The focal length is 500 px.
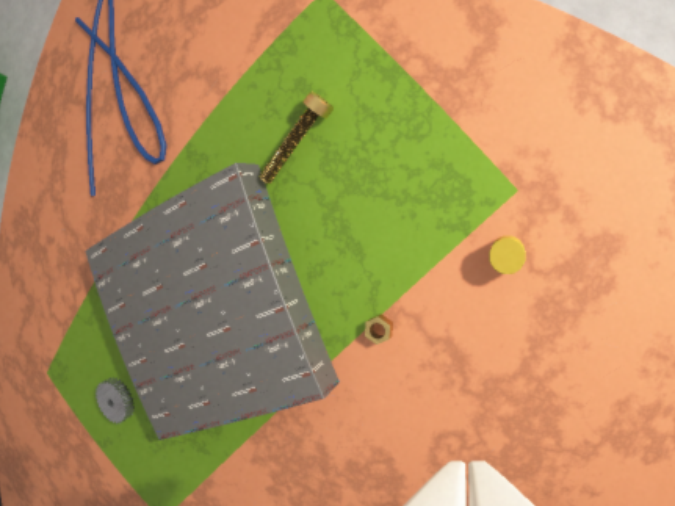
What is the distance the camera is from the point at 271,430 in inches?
16.96

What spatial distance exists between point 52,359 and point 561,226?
57.1 cm

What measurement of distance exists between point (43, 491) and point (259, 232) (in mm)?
582

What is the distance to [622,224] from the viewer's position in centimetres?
31.0

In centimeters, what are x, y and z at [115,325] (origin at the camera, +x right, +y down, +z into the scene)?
(-21.1, 6.3, 43.2)

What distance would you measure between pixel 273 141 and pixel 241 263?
10.1cm

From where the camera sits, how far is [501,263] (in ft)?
1.054

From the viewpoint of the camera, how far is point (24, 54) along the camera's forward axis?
1700mm

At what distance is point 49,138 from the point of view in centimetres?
49.4

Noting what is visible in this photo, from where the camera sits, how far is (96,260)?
43.1 cm

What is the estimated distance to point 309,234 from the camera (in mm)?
392

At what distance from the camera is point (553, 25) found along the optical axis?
310 millimetres

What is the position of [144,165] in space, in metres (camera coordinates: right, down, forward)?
(-0.185, -0.082, 0.445)
